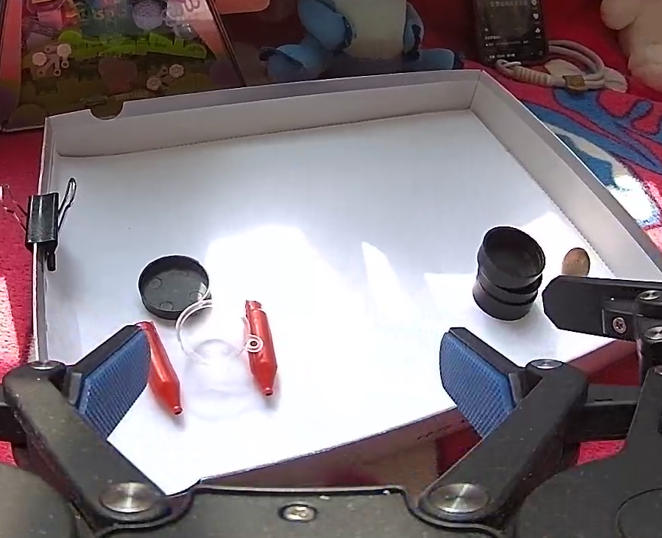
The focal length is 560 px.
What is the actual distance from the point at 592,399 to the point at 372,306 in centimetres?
17.6

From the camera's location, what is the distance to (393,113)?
376 millimetres

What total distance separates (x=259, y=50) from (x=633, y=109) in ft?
1.088

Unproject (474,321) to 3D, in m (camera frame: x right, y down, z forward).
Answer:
(0.070, 0.027, 0.269)

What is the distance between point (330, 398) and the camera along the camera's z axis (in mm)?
231

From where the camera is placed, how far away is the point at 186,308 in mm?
240

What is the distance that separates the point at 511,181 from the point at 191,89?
22.4 centimetres

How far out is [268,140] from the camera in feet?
1.128

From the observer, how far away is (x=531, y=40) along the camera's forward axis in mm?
474

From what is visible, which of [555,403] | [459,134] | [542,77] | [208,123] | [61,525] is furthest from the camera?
[542,77]

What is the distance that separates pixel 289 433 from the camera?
0.715 feet

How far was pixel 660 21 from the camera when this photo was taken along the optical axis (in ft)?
1.508

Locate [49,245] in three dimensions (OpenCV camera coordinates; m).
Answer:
(-0.124, -0.008, 0.226)

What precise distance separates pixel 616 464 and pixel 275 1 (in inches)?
14.95

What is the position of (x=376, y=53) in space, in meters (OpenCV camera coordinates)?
(0.034, -0.155, 0.385)

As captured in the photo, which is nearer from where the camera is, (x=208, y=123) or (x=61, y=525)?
(x=61, y=525)

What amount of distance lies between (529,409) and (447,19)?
45.6cm

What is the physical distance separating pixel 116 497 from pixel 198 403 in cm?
16.3

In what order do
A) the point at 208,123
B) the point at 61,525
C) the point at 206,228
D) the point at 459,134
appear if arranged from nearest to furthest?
the point at 61,525
the point at 206,228
the point at 208,123
the point at 459,134

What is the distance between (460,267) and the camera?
0.292 m

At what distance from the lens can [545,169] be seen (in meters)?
0.343

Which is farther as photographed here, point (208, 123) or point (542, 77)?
point (542, 77)
